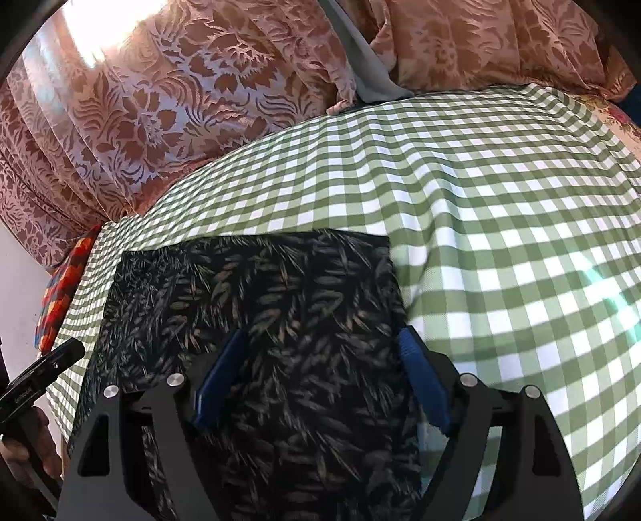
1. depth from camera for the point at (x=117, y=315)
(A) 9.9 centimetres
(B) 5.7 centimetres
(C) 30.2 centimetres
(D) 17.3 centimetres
(D)
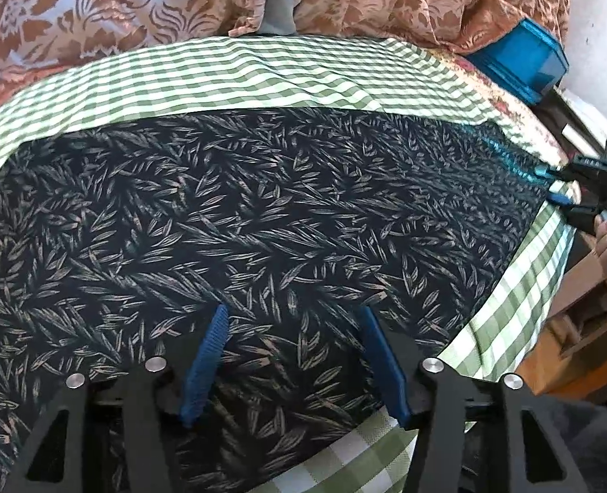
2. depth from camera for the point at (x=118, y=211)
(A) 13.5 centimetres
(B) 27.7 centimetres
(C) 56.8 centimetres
(A)
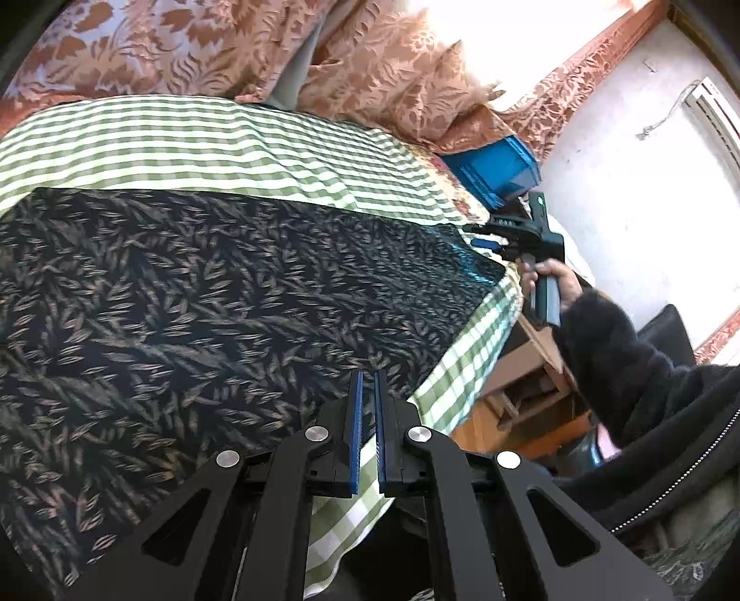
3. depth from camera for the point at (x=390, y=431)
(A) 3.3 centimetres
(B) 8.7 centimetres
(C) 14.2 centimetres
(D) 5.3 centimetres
(B)
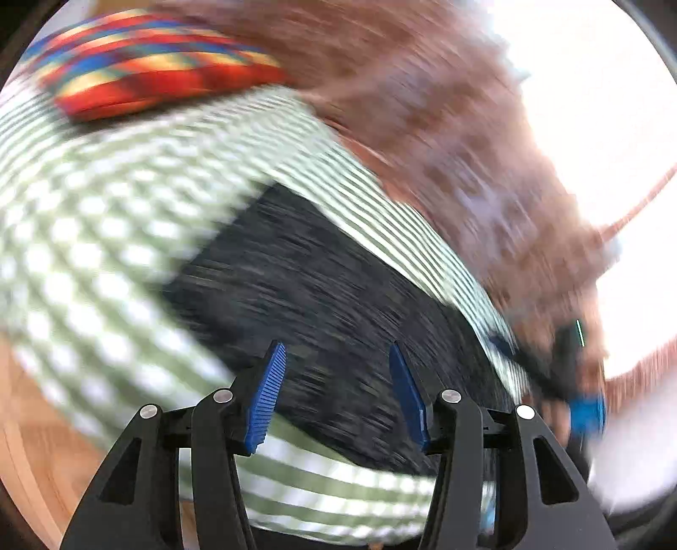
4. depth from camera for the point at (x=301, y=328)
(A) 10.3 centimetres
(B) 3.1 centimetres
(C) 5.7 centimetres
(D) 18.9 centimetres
(D)
